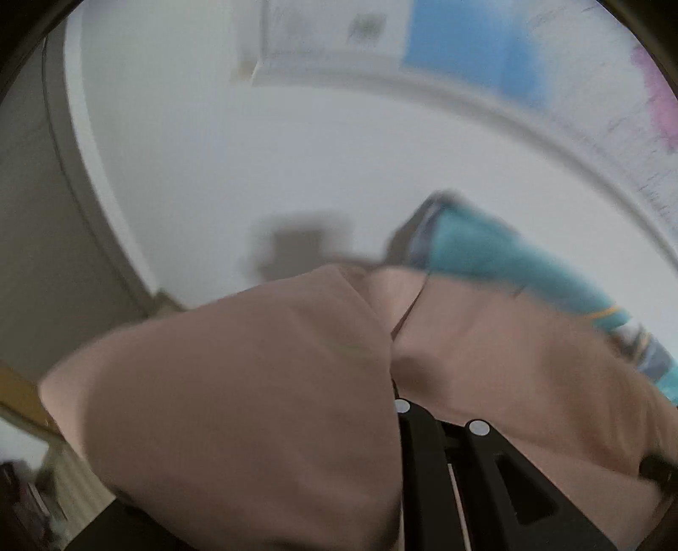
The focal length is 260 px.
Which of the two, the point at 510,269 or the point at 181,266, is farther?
the point at 181,266

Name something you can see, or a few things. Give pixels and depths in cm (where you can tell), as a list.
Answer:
- teal cloth (509, 259): 20.7 cm
- white desk (254, 161): 30.5 cm
- beige garment (263, 382)

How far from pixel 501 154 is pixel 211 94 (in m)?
0.355

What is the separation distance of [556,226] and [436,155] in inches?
5.12

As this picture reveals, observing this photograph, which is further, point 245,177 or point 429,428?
point 245,177

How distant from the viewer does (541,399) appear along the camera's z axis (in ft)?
0.412

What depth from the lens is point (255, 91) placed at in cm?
22.7

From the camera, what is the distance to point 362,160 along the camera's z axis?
23.7 cm

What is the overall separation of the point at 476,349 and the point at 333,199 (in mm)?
220

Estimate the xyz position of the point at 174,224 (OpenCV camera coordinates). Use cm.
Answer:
(-40.4, -16.0, 53.4)

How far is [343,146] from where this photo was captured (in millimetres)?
236

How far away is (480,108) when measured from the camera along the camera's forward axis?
0.483 feet

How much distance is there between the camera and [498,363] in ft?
0.480

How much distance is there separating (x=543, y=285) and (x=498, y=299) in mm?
86

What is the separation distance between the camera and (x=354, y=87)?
7.29 inches

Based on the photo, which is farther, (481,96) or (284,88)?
(284,88)

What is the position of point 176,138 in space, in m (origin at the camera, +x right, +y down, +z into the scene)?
(-0.294, -0.271, 0.343)

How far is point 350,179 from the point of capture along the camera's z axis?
260mm
